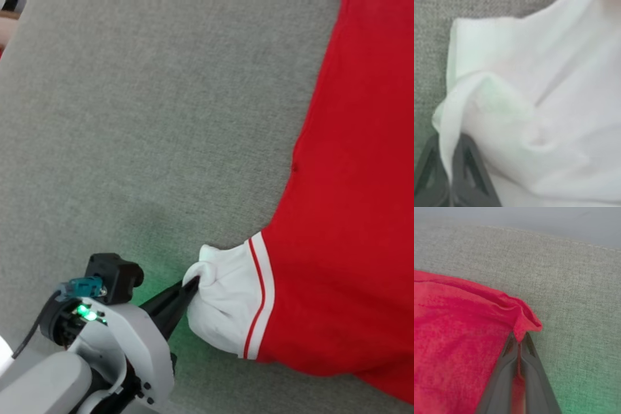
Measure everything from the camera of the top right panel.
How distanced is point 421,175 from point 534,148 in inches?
1.37

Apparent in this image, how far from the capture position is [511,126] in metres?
0.100

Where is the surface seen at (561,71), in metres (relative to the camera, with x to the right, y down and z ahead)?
(0.013, -0.010, 0.110)

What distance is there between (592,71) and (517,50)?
0.087 ft

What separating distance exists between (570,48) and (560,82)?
1.2 centimetres

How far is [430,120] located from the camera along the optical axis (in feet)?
0.305

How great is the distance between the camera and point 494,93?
9.8 cm

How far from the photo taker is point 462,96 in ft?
0.302

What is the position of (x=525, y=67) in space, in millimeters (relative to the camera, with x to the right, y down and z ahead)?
(2, -11, 105)

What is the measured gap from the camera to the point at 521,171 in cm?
10.0

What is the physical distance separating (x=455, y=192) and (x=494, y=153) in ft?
0.079

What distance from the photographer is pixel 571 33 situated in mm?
111

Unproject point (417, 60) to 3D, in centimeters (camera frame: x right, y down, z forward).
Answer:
(-2.9, -1.2, 9.2)

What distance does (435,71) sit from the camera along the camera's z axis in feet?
0.307

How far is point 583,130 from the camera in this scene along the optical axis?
11.2cm

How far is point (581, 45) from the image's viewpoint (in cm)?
11.2

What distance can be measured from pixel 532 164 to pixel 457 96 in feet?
0.097
